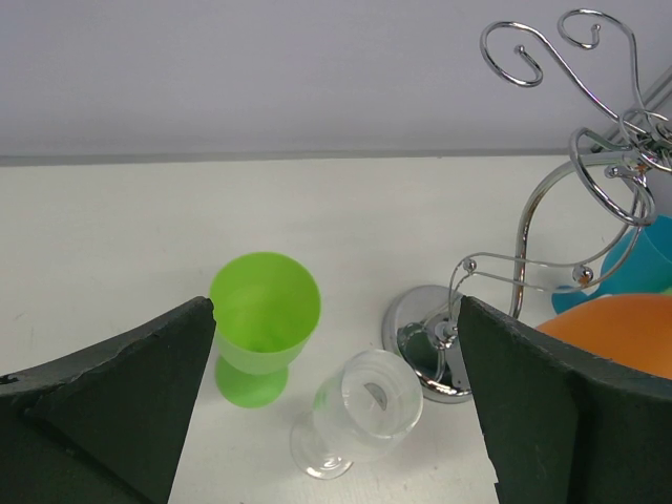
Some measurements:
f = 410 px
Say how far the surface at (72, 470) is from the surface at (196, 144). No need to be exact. approx. 58 cm
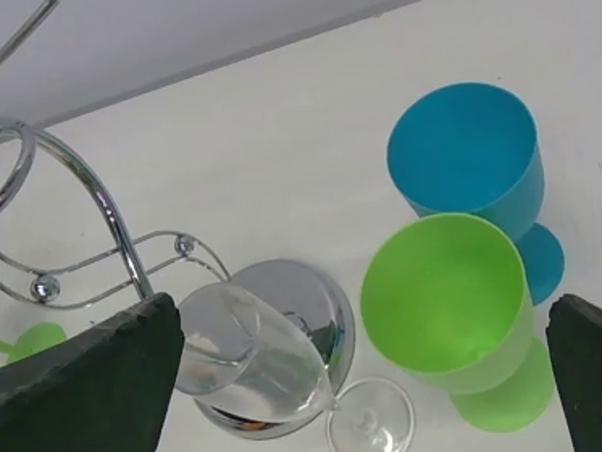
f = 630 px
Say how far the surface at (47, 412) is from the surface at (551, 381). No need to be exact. approx. 38 cm
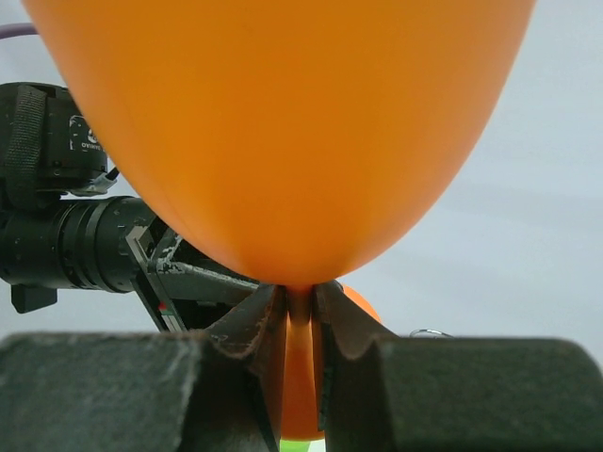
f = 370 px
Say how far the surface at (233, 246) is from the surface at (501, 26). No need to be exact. approx. 6 cm
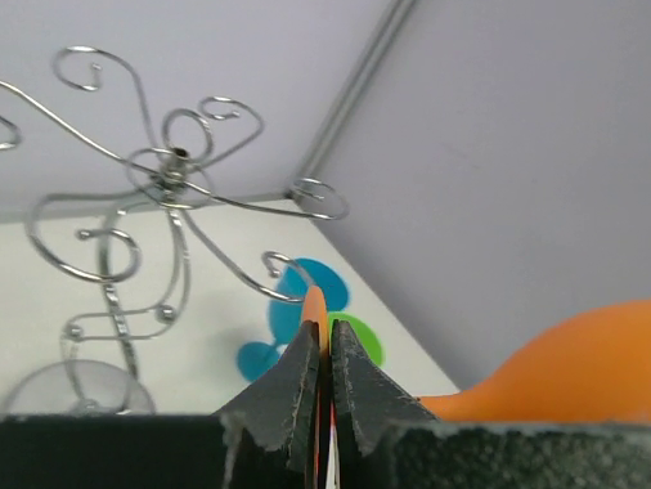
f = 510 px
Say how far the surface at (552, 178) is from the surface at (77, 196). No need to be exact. approx. 67 cm
